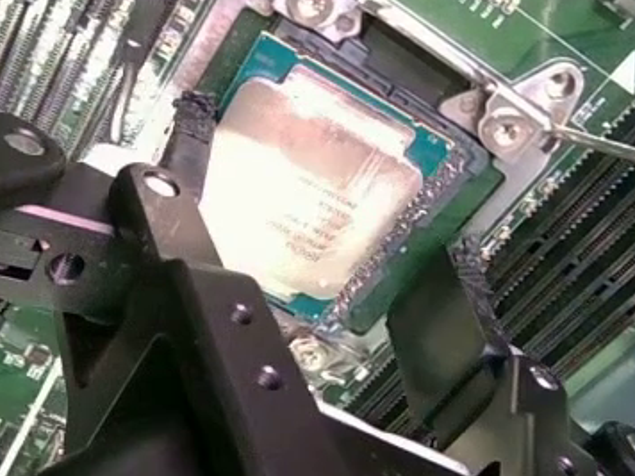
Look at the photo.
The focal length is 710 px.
The distance from the camera to the cpu at 313,200 is 14.9 centimetres.
The distance from the camera to the point at 164,325 is 8.4 centimetres.
The distance from the camera to the point at 389,332 is 15.7 centimetres.
The distance from the camera to the point at 420,361 is 13.9 centimetres.
The distance from the camera to the point at 284,373 is 7.8 centimetres.
